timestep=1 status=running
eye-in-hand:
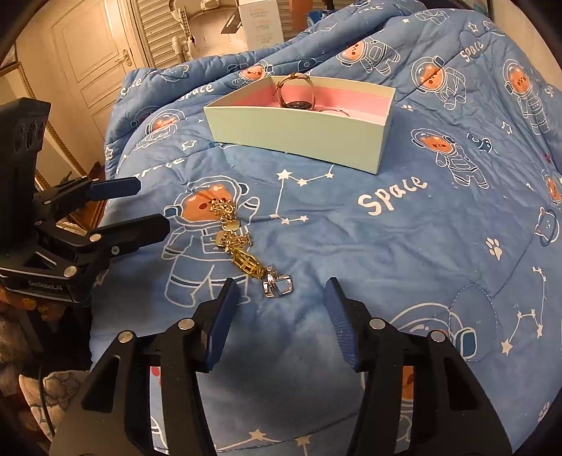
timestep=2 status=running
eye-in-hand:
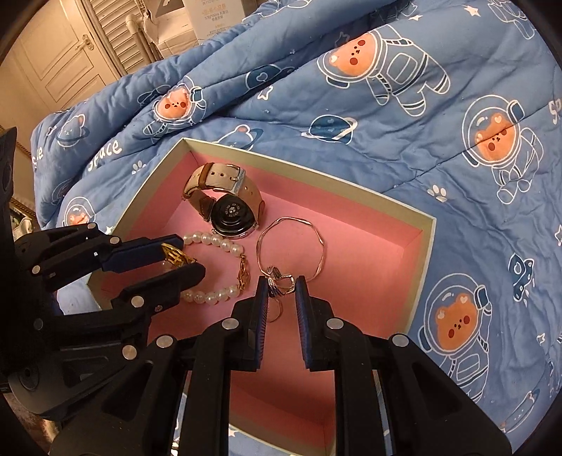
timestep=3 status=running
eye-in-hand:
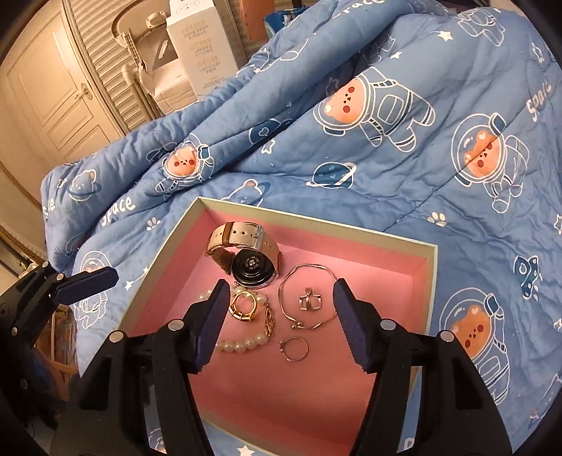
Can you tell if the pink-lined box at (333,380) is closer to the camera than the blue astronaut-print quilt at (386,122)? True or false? true
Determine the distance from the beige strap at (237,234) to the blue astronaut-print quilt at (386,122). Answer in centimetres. 15.6 cm
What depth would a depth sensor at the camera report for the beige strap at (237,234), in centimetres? 13.7 cm
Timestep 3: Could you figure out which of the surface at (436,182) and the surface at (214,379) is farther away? the surface at (436,182)
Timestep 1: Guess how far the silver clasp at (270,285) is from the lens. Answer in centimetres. 12.2 cm
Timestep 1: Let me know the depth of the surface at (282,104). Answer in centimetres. 27.7 cm
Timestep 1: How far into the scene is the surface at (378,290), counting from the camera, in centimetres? 11.2 cm
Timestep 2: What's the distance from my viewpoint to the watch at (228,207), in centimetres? 16.5 cm
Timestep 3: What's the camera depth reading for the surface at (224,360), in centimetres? 14.0 cm
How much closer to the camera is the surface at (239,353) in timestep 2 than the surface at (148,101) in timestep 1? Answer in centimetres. 23.8 cm
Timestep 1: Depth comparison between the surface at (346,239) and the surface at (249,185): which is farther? the surface at (249,185)
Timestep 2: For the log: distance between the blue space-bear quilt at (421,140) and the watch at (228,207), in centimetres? 17.7 cm
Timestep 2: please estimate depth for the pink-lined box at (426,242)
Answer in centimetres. 9.9 cm
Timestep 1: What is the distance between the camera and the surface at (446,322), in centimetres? 9.2 cm
